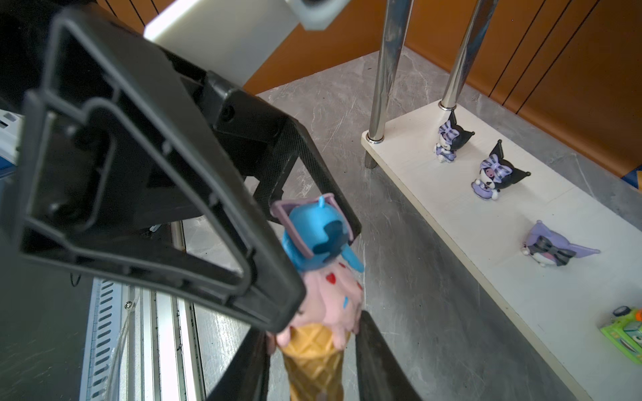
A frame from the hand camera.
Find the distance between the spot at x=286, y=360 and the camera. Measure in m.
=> about 0.076 meters
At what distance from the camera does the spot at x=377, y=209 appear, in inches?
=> about 15.2 inches
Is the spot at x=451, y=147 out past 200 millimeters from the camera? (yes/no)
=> yes
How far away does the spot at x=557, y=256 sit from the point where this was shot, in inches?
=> about 9.0 inches
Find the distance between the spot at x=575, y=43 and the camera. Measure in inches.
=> about 15.6 inches
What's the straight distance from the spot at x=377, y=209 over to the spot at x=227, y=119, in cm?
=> about 32.2 centimeters
